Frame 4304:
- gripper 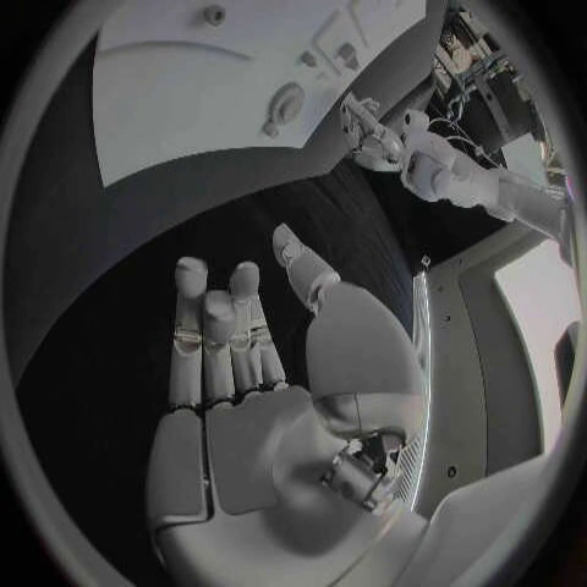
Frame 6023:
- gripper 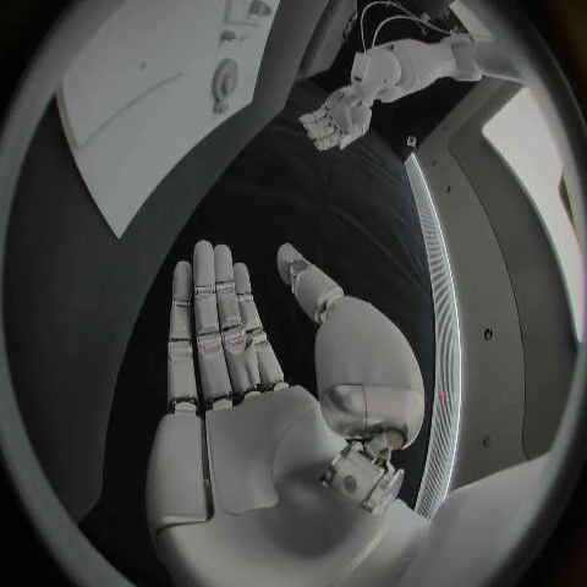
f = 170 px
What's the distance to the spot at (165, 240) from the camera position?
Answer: ~25.1cm
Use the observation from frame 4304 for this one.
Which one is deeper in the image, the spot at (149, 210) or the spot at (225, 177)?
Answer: The spot at (225, 177)
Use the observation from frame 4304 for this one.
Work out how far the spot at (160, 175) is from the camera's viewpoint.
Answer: ~15.1cm
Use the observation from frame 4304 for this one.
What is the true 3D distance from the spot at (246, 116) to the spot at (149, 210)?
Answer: ~17.2cm
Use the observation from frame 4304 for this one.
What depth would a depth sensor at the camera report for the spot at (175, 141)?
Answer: ~12.6cm
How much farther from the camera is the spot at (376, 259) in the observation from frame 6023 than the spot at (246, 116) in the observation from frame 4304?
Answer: 75.5cm
